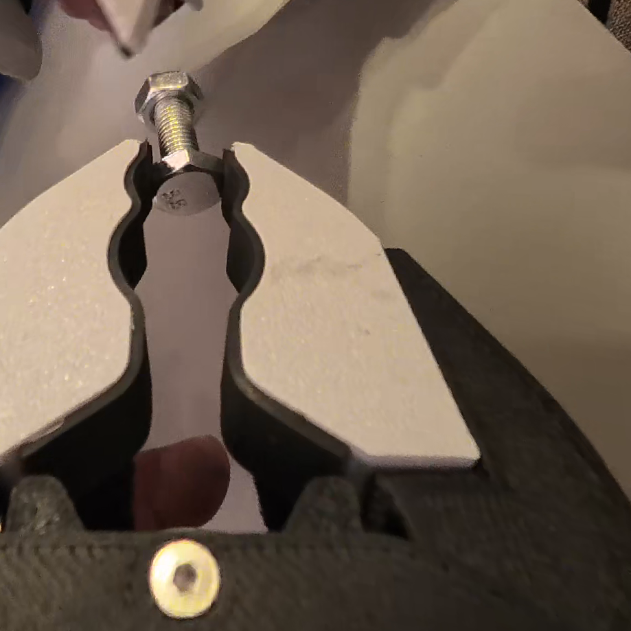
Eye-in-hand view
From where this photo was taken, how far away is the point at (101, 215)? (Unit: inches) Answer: Around 3.6 inches.
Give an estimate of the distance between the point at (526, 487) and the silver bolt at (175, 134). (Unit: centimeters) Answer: Around 9.6 centimeters.
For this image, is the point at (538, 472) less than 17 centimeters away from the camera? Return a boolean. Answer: True
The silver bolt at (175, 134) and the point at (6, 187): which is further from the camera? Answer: The point at (6, 187).
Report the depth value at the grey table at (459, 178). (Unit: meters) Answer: Around 0.223 meters.
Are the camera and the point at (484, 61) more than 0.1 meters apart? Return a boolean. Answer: True
